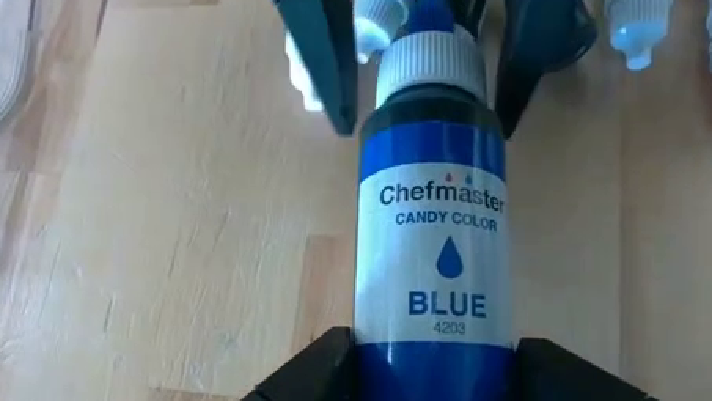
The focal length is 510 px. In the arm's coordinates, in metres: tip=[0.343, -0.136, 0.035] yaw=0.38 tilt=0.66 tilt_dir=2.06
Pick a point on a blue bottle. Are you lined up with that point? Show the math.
Blue bottle: pixel (434, 275)
Going straight down, the gripper lands at: (440, 354)
Gap right in the picture ≈ -0.001 m
Gap up in the picture ≈ 0.012 m
Picture right, in the arm's axes = (cos(yaw), sin(yaw)) = (cos(0.38), sin(0.38)) = (0.929, 0.371)
Picture up, in the arm's axes = (-sin(yaw), cos(yaw)) = (-0.371, 0.929)
Move = gap right · picture right + gap up · picture up = -0.001 · (0.929, 0.371) + 0.012 · (-0.371, 0.929) = (-0.005, 0.011) m
Target = tip + move = (0.343, -0.136) + (-0.005, 0.011) = (0.338, -0.125) m
Distance to move = √((-0.005)² + 0.011²) = 0.012 m
Lined up (within 0.02 m)? 0.012 < 0.02, so yes
